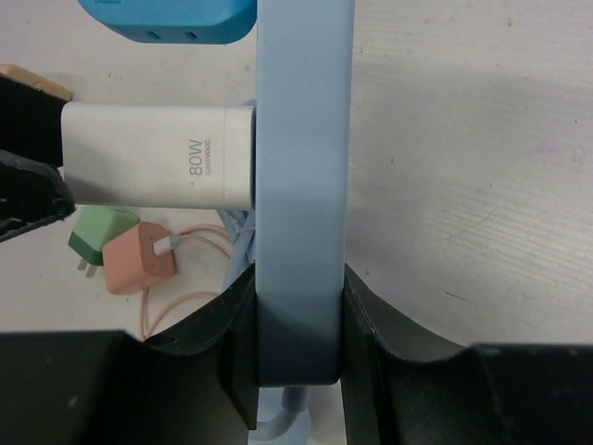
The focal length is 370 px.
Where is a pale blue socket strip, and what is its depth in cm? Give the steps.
Pixel: (303, 34)
Opposite edges: (256, 192), (346, 193)
Span in pixels = sqrt((346 - 256)**2 + (193 - 192)**2) = 90 px
Physical span ~ 2.6 cm
Depth = focal length * physical span / span in pixels = 370 * 2.6 / 90 = 10.7 cm
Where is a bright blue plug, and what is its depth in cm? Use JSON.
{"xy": [207, 22], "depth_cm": 10.7}
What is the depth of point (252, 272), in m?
0.130
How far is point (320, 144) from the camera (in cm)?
10.4
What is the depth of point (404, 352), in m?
0.060
